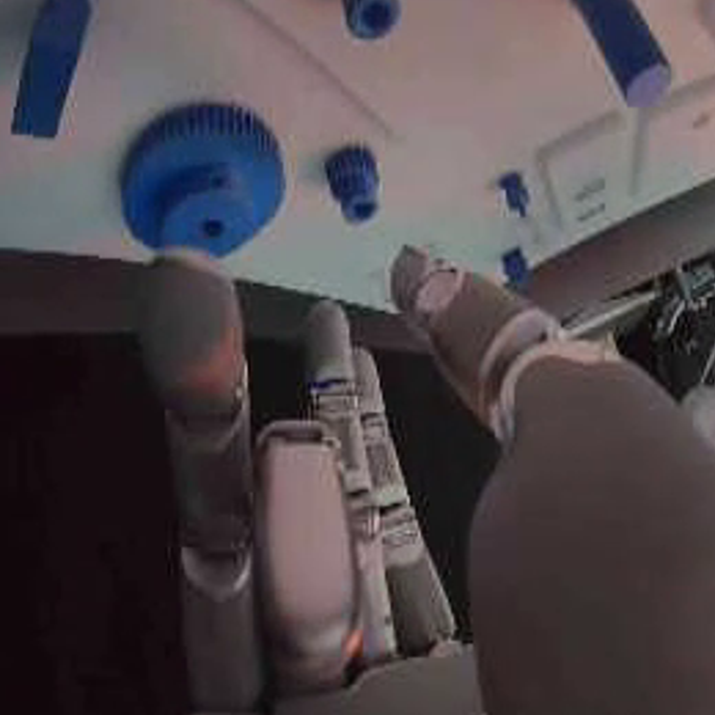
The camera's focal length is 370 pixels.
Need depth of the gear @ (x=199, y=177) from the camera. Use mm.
approx. 125 mm

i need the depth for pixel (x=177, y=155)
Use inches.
approx. 4.6 in

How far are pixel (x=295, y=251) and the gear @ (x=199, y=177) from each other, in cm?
approx. 9.1 cm

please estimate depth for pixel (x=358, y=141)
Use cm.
approx. 15.5 cm

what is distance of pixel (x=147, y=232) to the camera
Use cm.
approx. 13.8 cm

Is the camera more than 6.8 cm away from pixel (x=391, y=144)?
yep

